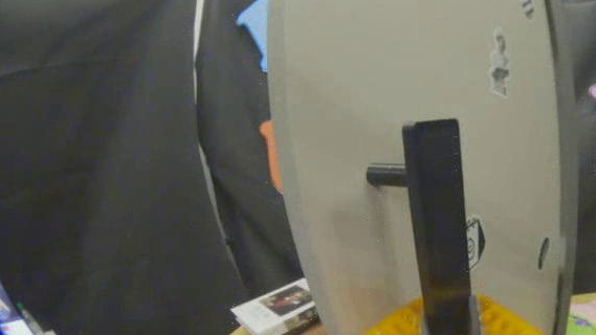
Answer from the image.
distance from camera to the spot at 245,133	117.5 cm
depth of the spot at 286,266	117.0 cm
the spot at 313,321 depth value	82.9 cm
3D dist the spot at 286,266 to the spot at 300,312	35.6 cm
